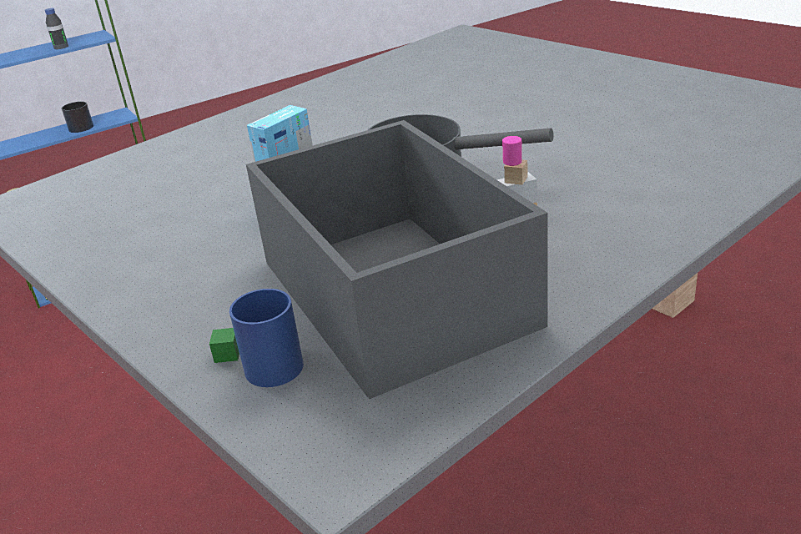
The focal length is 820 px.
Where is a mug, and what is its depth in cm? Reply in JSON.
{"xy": [267, 340], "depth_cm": 98.0}
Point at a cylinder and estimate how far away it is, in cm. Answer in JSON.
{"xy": [511, 150], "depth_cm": 125.4}
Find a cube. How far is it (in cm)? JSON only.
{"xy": [516, 173], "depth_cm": 126.9}
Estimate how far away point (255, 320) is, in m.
1.047
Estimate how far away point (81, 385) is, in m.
2.576
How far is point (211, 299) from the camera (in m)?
1.201
